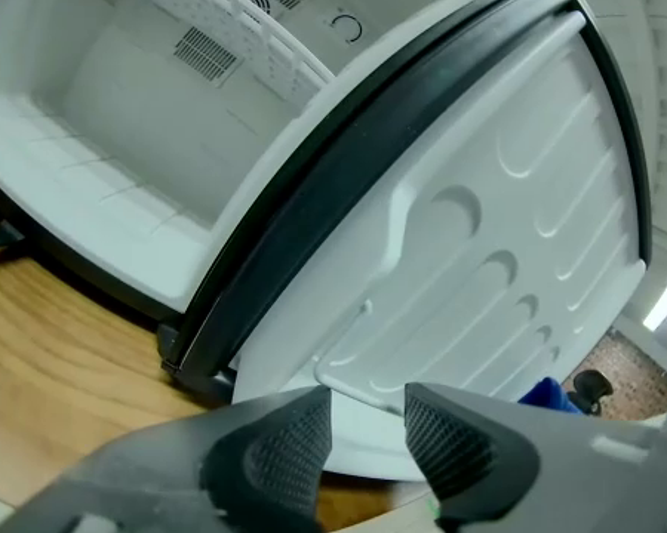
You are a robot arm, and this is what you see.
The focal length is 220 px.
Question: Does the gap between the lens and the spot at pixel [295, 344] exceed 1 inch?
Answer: yep

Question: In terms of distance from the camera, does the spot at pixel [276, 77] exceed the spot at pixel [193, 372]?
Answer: yep

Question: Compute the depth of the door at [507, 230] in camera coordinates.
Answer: 4.9 inches

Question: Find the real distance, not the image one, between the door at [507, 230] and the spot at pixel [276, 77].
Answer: 11.8 inches

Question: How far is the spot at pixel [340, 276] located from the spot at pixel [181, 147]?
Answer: 13.8 inches

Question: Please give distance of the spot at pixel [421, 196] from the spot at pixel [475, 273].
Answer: 2.7 inches

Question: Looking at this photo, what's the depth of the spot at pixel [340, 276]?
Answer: 3.5 inches

